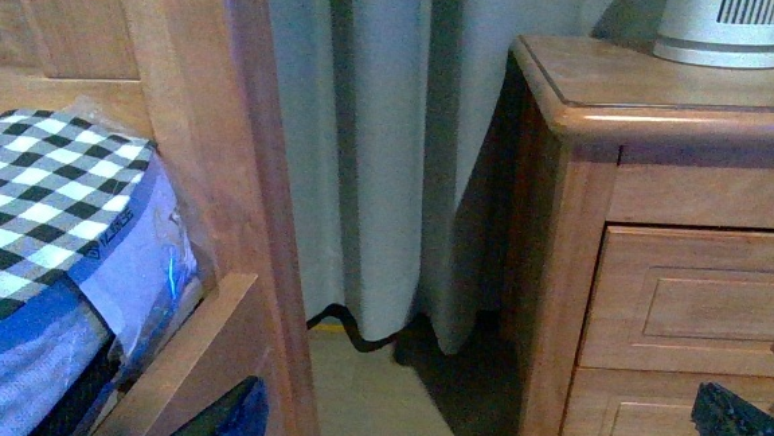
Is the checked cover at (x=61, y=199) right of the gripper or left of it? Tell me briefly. Left, I think.
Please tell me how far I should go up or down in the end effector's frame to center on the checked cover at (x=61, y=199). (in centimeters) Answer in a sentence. Move 2.1 cm down.
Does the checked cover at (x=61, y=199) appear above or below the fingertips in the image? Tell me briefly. The checked cover at (x=61, y=199) appears above the fingertips in the image.
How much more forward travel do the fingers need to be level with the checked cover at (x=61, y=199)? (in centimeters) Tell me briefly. Approximately 16.3 cm.
